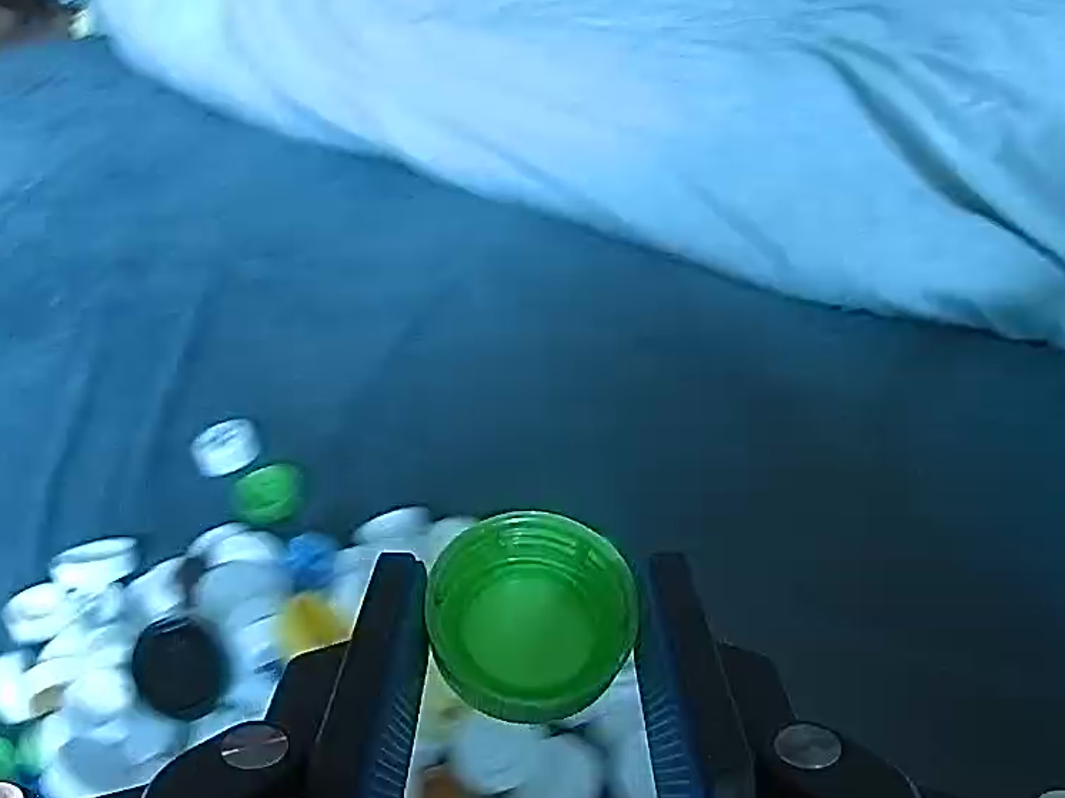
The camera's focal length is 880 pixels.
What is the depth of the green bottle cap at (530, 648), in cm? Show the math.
Physical span ≈ 3.0 cm
Endpoints: (525, 723), (540, 511)
Apparent span = √((540 − 525)² + (723 − 511)²) = 213 px
Depth = focal length × physical span / apparent span = 880 × 3.0 / 213 = 12.4 cm
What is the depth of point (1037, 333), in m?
0.492
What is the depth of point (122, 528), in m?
0.407
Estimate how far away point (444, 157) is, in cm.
67.0
